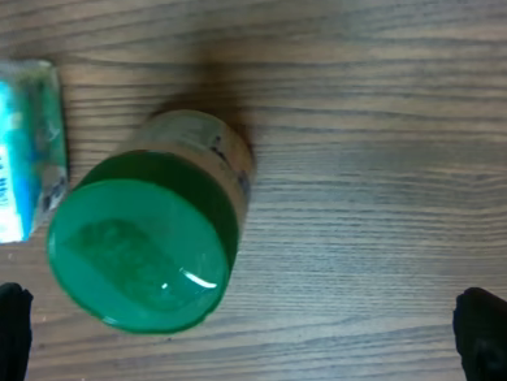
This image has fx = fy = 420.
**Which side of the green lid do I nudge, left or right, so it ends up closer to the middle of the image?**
left

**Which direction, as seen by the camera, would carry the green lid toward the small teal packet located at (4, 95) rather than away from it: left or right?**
left

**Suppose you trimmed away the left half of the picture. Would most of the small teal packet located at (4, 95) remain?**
no

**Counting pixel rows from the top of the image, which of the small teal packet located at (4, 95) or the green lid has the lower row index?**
the small teal packet

